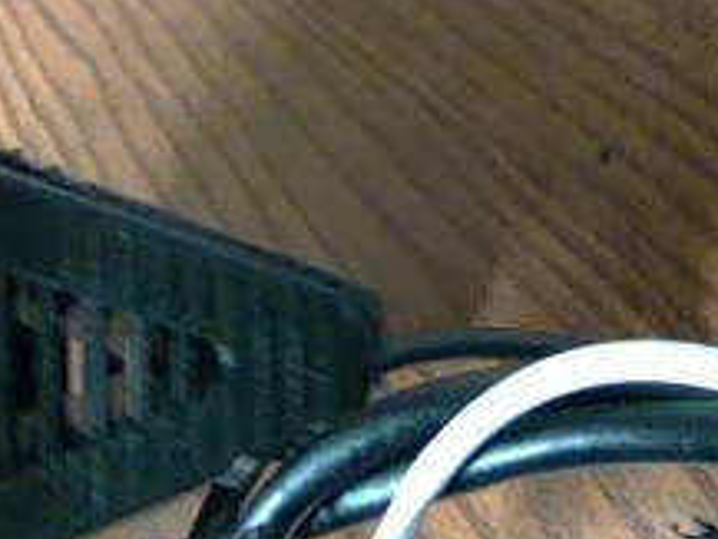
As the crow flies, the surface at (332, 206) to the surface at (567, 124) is 0.058 m.
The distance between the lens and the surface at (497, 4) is 0.194 m.
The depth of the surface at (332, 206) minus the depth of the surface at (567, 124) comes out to 0.041 m.
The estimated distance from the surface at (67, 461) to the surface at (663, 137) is 0.095 m.
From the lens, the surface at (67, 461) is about 0.120 m away.
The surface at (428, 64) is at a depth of 0.204 m.
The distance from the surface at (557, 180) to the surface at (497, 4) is 0.041 m.
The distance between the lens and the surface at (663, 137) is 0.159 m.
